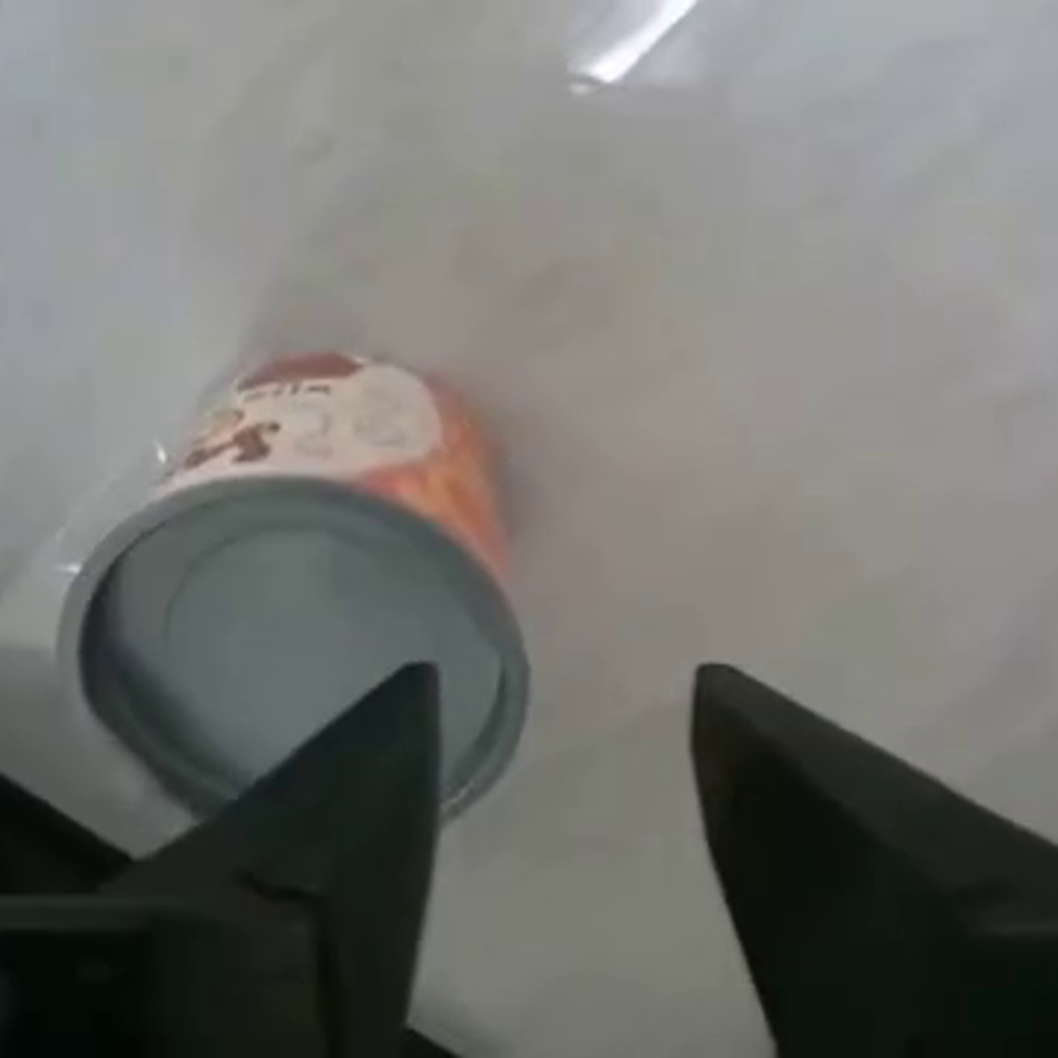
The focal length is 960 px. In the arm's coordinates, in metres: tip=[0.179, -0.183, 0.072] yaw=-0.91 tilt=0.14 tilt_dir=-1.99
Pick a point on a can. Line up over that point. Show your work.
Can: at (301, 574)
Spot straight below the gripper: (509, 452)
Error right in the picture: about -0.031 m
Error up in the picture: about 0.009 m (measured parallel to the ground, though from here the point appears below the landing spot)
Picture right, in the arm's axes = (cos(yaw), sin(yaw)) = (cos(-0.91), sin(-0.91)) = (0.614, -0.790)
Picture up, in the arm's axes = (-sin(yaw), cos(yaw)) = (0.790, 0.614)
Move = error right * picture right + error up * picture up = -0.031 * (0.614, -0.790) + 0.009 * (0.790, 0.614) = (-0.012, 0.030) m
Goal = tip + move = (0.179, -0.183) + (-0.012, 0.030) = (0.167, -0.153) m
Length of the move = sqrt((-0.012)^2 + 0.030^2) = 0.032 m
Lined up before moving (within 0.02 m)? 0.032 >= 0.02, so no
